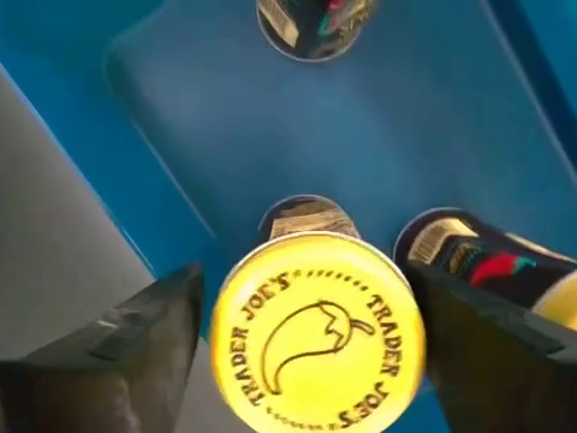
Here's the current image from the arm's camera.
### How far are the pincers' tips from the yellow lid seen at (317, 338), in centimetres? Return JSON.
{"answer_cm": 2.5}

